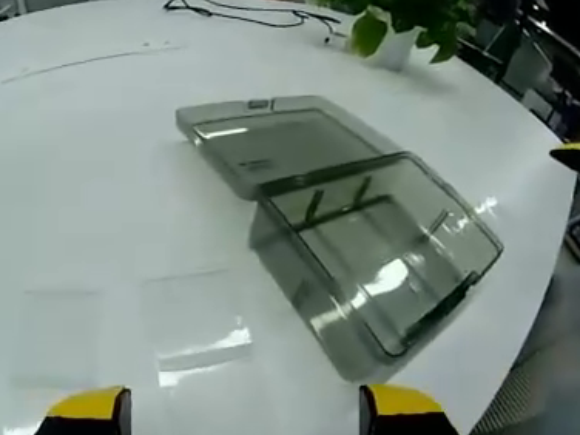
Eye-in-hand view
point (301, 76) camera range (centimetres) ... 44.8
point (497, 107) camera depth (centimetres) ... 88.2
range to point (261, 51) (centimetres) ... 49.5
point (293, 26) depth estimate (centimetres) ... 70.9
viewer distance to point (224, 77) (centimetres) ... 38.0
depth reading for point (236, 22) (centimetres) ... 63.0
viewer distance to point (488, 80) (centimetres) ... 134.7
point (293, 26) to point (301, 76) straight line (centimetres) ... 37.1
